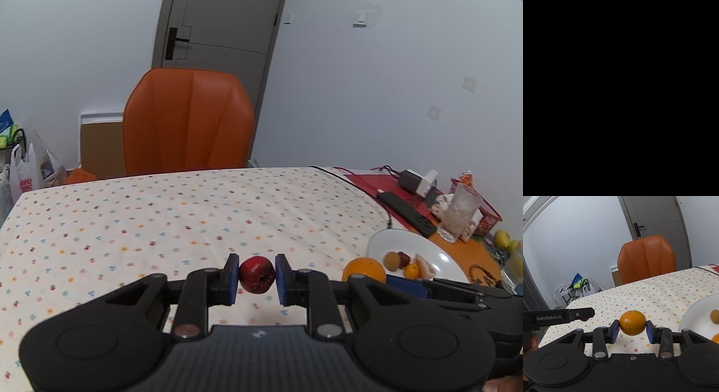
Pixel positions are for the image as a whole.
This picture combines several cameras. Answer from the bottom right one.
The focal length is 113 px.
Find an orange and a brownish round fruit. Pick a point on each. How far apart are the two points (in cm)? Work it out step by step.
Orange: at (633, 323), depth: about 12.6 cm
Brownish round fruit: at (715, 316), depth: about 17.8 cm
Offset in the image plane: about 16.4 cm
Depth offset = 17.8 - 12.6 = 5.2 cm
Straight-line distance = sqrt(offset in the image plane^2 + depth offset^2) = sqrt(16.4^2 + 5.2^2) = 17.2 cm
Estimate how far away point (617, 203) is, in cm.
131.8
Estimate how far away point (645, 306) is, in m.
0.33
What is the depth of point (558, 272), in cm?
194.2
